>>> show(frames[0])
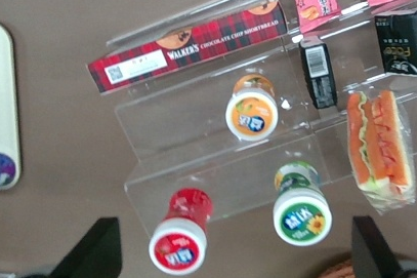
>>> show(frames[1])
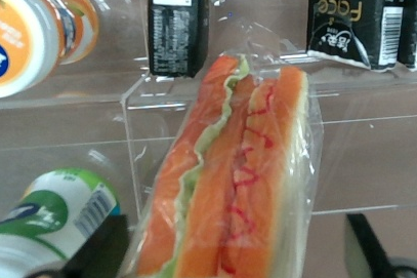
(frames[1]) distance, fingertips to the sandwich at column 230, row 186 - 1 in
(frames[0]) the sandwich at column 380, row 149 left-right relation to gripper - Right
